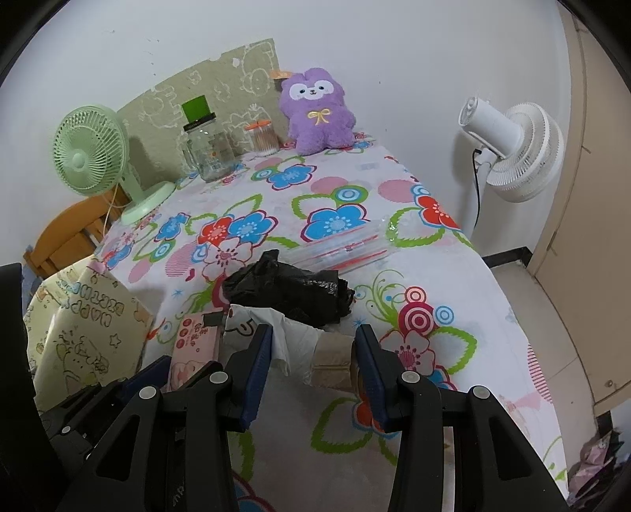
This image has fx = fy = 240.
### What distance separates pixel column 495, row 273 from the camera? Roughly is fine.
97 cm

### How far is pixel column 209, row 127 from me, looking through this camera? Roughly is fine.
39 cm

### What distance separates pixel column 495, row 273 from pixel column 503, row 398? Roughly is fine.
117 cm

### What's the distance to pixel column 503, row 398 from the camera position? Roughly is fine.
11 cm

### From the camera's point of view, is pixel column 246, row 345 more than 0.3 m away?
no

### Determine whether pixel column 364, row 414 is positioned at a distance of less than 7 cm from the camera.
no

